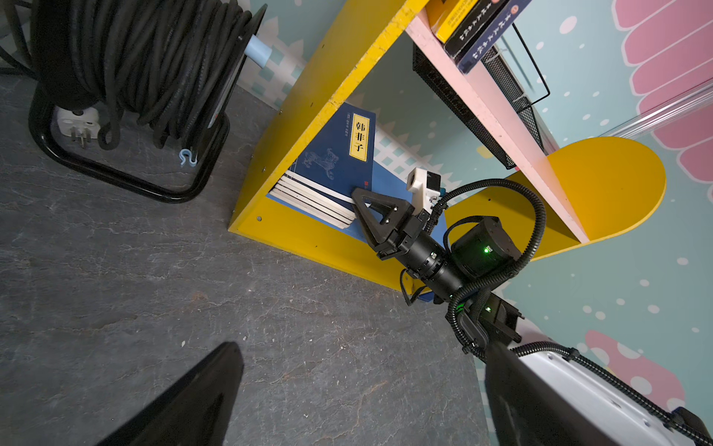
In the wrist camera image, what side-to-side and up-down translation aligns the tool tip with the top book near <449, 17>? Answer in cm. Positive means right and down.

(6.6, -12.8)

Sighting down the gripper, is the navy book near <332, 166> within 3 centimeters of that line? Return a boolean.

False

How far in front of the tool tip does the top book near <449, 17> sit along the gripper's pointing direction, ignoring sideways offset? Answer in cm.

16.3

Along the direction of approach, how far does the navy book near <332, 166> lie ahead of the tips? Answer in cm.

30.0

